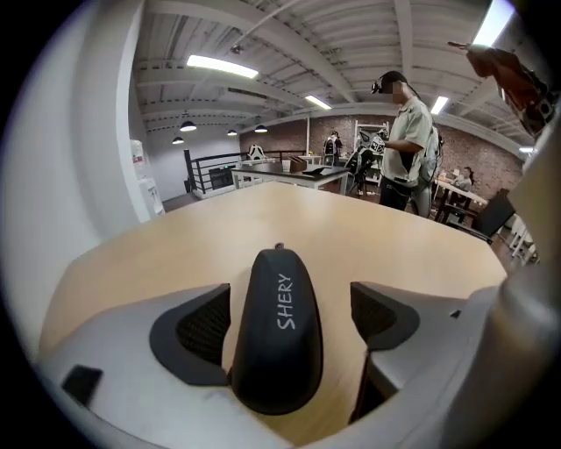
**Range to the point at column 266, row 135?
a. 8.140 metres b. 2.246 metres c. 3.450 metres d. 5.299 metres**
d

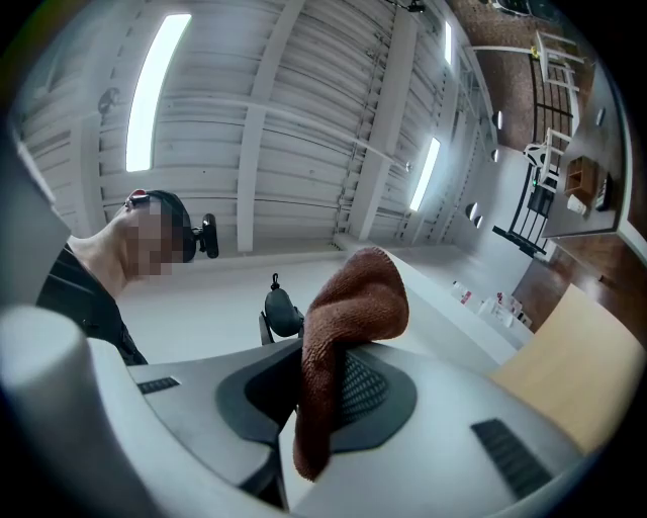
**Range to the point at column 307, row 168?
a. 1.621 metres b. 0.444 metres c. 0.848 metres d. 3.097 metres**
a

